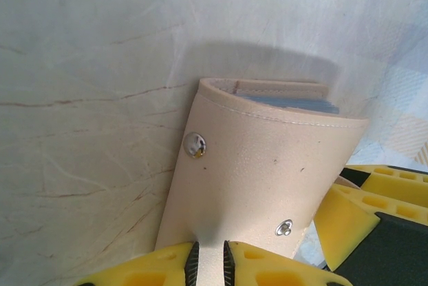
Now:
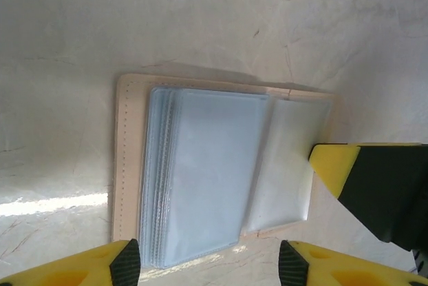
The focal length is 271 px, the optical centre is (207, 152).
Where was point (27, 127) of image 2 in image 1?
[198, 55]
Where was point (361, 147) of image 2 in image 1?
moved
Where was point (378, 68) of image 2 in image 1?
out of view
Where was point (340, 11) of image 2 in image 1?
out of view
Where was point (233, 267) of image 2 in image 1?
hidden
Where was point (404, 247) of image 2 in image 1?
moved
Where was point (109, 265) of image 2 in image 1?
on the gripper
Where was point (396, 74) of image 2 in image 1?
out of view
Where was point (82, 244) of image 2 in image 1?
hidden
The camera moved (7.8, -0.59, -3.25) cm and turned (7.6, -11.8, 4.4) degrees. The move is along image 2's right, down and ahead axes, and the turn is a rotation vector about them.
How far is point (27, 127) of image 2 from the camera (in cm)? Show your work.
Same point in image 1: (198, 55)
Lens distortion: small
Without the rotation = (198, 55) rotated by (-7.6, 11.8, -4.4) degrees = (248, 92)
Shift in x = 248 - 27 = 221 px
Pixels from centre = 248 - 207 = 41 px
Depth = (focal length · move right - pixels from centre · move ahead) / shift = (271 · 7.8 - 41 · (-3.25)) / 221 = (2113.8 - (-133.25)) / 221 = 2247.05 / 221 = 10.2 cm
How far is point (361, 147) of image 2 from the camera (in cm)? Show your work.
Same point in image 1: it moved, so can't triangulate
Estimated depth ≈ 15.5 cm
